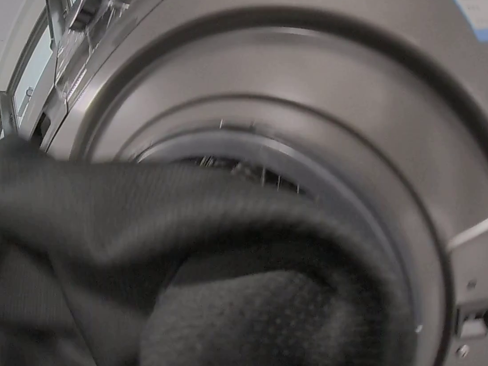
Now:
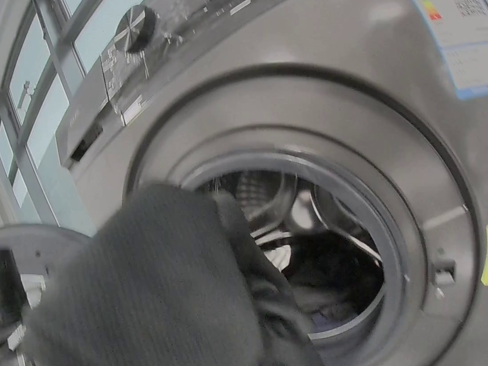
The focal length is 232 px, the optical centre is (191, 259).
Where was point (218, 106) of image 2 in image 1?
[159, 79]
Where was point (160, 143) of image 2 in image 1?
[99, 133]
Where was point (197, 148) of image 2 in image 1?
[134, 137]
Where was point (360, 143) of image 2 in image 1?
[349, 112]
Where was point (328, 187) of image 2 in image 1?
[300, 179]
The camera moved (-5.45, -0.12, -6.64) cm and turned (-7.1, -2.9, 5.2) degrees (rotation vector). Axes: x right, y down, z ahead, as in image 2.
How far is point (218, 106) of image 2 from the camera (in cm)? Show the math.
Match in image 1: (159, 79)
Lens distortion: too large to triangulate
Depth by eye ~ 19.1 cm
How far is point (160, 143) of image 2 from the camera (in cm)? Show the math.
Match in image 1: (99, 133)
Lens distortion: too large to triangulate
Depth by eye ~ 25.2 cm
